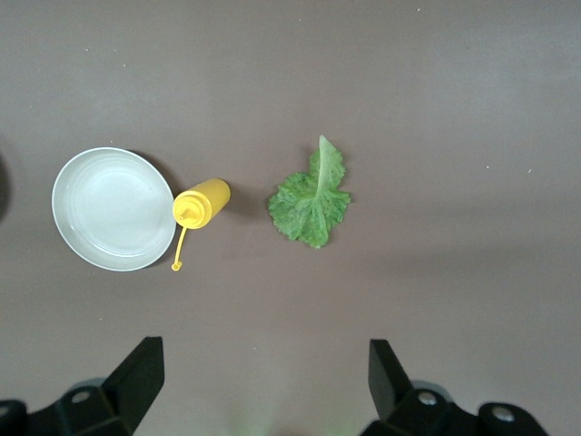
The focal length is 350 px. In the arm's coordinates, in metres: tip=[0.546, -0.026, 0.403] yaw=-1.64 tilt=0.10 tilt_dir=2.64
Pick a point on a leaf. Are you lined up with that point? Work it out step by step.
Leaf: pixel (307, 206)
Going straight down, the gripper lands at: (293, 206)
Offset right in the picture ≈ 0.021 m
Offset up in the picture ≈ 0.000 m
Picture right, in the arm's axes = (cos(yaw), sin(yaw)) = (cos(-1.64), sin(-1.64)) = (-0.069, -0.998)
Picture up, in the arm's axes = (-sin(yaw), cos(yaw)) = (0.998, -0.069)
Move = offset right · picture right + offset up · picture up = 0.021 · (-0.069, -0.998) + 0.000 · (0.998, -0.069) = (-0.001, -0.021) m
Goal = tip + move = (0.546, -0.026) + (-0.001, -0.021) = (0.545, -0.047) m
Distance to move = √((-0.001)² + (-0.021)²) = 0.021 m
Lined up (within 0.02 m)? 0.021 ≥ 0.02, so no
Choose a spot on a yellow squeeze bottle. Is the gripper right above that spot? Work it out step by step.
Yellow squeeze bottle: pixel (198, 203)
Going straight down, the gripper lands at: (293, 206)
Offset right in the picture ≈ -0.107 m
Offset up in the picture ≈ 0.027 m
Picture right, in the arm's axes = (cos(yaw), sin(yaw)) = (cos(-1.64), sin(-1.64)) = (-0.069, -0.998)
Picture up, in the arm's axes = (-sin(yaw), cos(yaw)) = (0.998, -0.069)
Move = offset right · picture right + offset up · picture up = -0.107 · (-0.069, -0.998) + 0.027 · (0.998, -0.069) = (0.034, 0.105) m
Goal = tip + move = (0.546, -0.026) + (0.034, 0.105) = (0.580, 0.079) m
Distance to move = √(0.034² + 0.105²) = 0.110 m
Lined up (within 0.02 m)? 0.110 ≥ 0.02, so no
